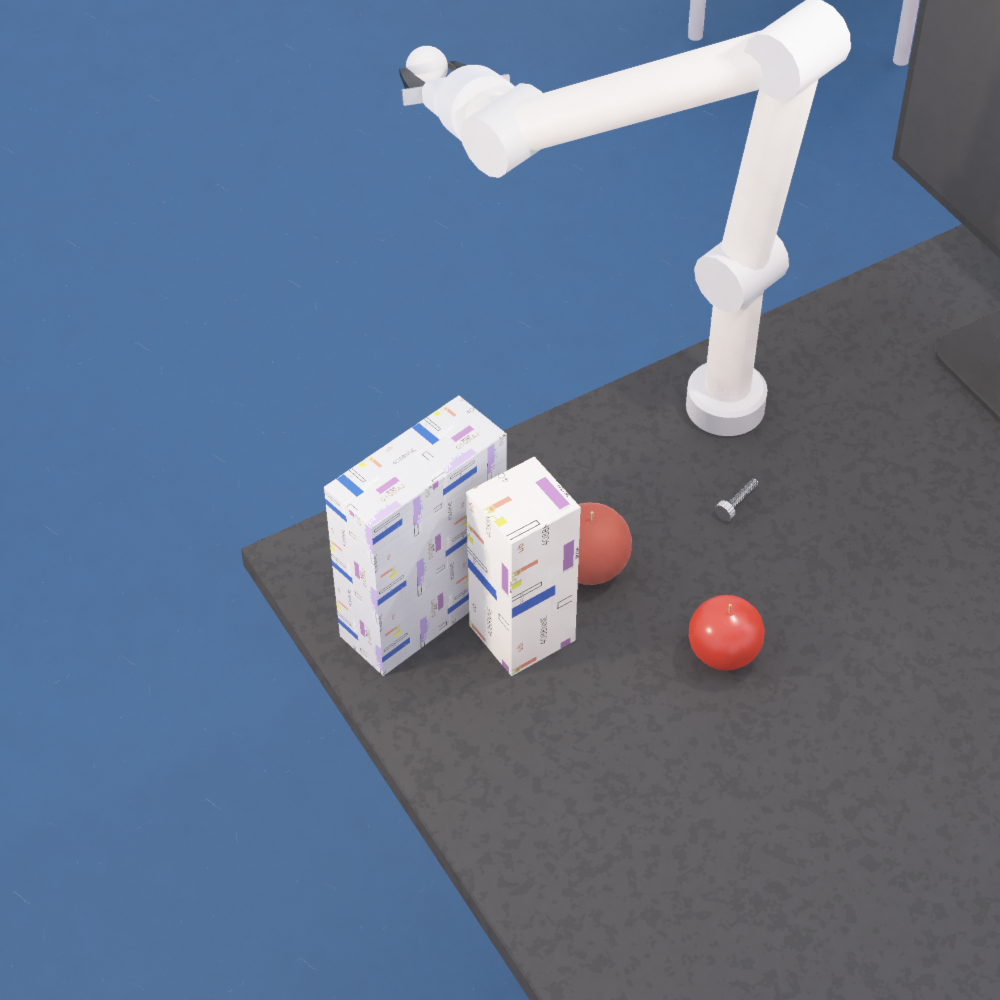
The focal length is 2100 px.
Operator: What's the as-the-crow-flies distance from the bolt at (728, 507) to the ball at (427, 63)? In feet, please.
Robot: 1.8
Operator: What's the as-the-crow-flies distance from the box at (409, 532) to the spot at (722, 389)? In feet, please.
Robot: 1.4
Operator: What's the as-the-crow-flies distance from the spot at (375, 996) to the spot at (920, 135)? In feet, please.
Robot: 4.2
